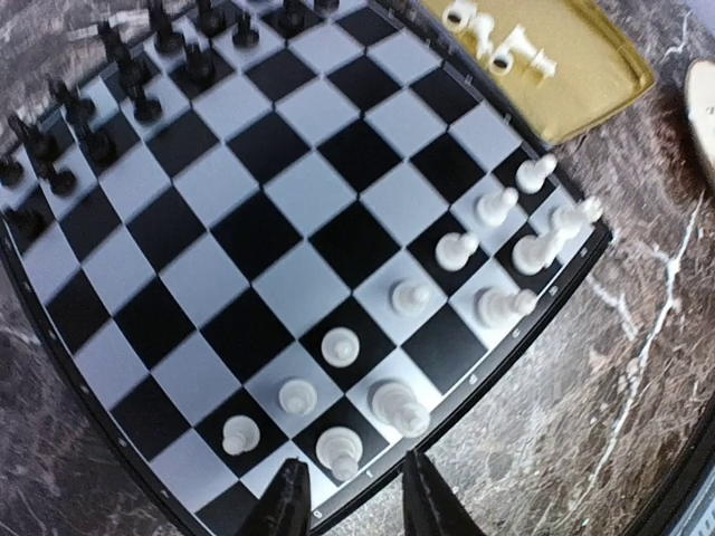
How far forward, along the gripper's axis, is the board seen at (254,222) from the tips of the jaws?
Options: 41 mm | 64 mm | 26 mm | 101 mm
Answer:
101 mm
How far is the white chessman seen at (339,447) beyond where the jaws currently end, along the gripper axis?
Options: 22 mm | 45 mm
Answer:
45 mm
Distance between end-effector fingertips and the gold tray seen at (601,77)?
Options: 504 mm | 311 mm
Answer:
311 mm
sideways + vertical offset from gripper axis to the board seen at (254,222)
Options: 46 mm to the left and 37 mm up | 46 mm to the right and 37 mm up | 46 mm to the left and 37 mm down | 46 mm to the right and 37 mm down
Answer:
46 mm to the left and 37 mm up
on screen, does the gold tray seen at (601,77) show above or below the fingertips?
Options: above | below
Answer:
above
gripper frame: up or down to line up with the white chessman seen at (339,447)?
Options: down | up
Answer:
down
